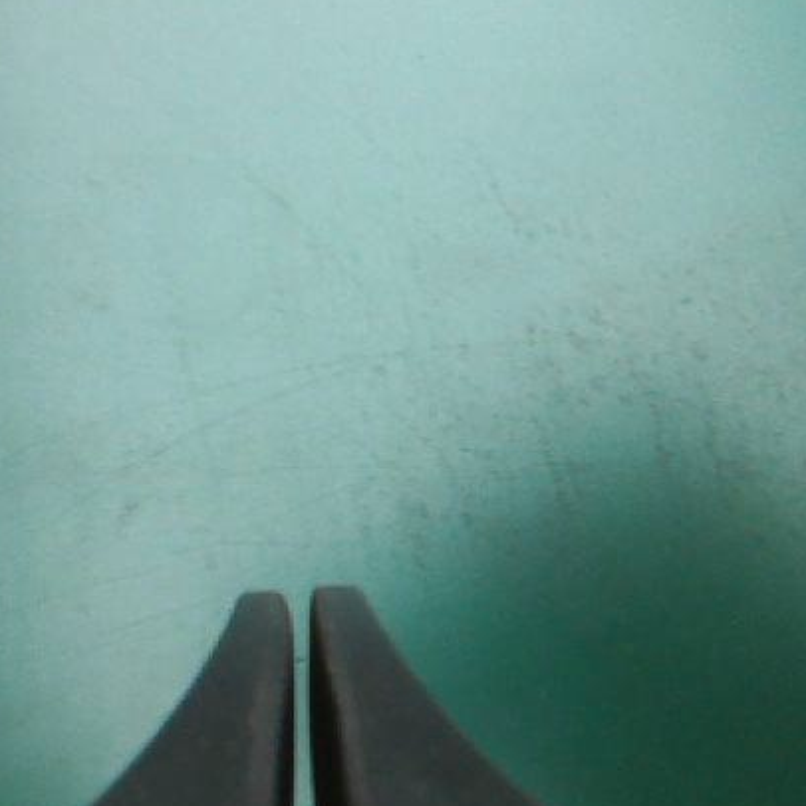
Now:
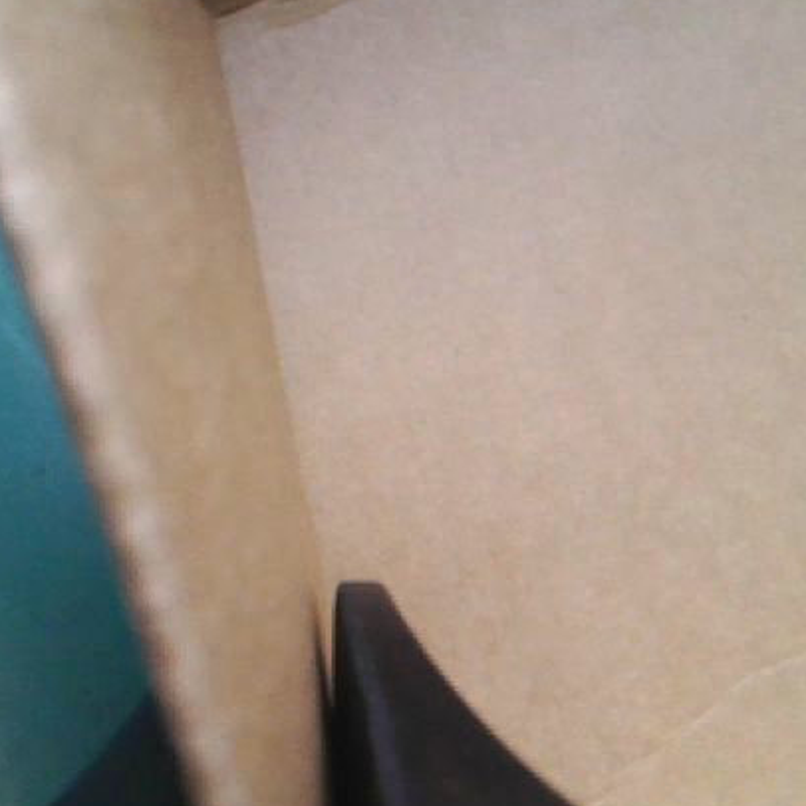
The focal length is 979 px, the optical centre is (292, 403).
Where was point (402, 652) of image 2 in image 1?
on the gripper
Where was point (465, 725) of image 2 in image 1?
on the gripper
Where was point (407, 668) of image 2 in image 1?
on the gripper
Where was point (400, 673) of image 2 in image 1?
on the gripper
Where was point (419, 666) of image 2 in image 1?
on the gripper
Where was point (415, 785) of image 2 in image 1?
on the gripper
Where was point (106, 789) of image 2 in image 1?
on the gripper
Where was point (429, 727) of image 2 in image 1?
on the gripper
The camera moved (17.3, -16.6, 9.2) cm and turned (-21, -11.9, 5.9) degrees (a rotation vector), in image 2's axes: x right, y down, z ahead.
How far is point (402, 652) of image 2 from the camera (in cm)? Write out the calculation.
In image 1: it moves with the camera, so can't triangulate
Estimated depth ≈ 9.8 cm
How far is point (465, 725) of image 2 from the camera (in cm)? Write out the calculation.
In image 1: it moves with the camera, so can't triangulate
Estimated depth ≈ 8.5 cm
